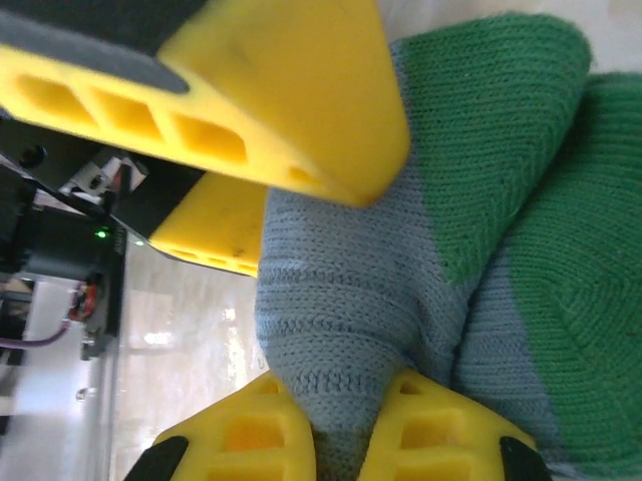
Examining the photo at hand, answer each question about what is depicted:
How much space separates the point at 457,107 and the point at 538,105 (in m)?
0.013

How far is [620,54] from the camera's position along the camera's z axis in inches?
3.35

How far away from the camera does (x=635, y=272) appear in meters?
0.069

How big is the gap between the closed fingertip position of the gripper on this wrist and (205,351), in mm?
120

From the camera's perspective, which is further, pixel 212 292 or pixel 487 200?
pixel 212 292

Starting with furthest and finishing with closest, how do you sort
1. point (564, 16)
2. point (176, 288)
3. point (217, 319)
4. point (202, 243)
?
point (176, 288) → point (217, 319) → point (202, 243) → point (564, 16)

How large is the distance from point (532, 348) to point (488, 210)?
0.029m

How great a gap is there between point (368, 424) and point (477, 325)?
3.3 cm

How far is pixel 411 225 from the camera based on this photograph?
74 millimetres

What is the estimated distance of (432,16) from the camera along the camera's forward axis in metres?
0.131

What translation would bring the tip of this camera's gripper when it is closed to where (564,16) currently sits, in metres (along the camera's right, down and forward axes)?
(0.060, -0.092, 0.003)

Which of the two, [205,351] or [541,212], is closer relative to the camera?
[541,212]

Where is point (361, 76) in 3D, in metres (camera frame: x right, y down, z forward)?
(0.006, -0.024, 0.056)

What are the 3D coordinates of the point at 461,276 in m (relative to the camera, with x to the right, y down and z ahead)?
(0.026, 0.006, 0.074)

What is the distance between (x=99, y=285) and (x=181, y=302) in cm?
17.6

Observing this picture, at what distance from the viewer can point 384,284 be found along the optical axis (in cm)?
7.3

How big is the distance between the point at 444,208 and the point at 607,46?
5.8 cm

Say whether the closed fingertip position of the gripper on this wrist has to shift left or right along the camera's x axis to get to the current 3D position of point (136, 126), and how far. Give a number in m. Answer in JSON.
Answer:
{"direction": "left", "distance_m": 0.027}

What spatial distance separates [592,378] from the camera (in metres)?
0.071

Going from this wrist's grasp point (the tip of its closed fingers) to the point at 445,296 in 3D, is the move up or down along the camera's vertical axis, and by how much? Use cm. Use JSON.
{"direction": "up", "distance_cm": 2.6}

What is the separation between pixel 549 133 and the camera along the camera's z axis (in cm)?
6.7

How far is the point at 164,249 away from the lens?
0.428 ft

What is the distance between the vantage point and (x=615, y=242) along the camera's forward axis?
70 millimetres

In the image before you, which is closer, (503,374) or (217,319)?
(503,374)

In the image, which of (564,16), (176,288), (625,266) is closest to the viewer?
(625,266)

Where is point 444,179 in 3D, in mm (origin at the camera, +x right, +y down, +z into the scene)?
(23, -12, 72)

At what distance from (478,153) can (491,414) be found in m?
0.046
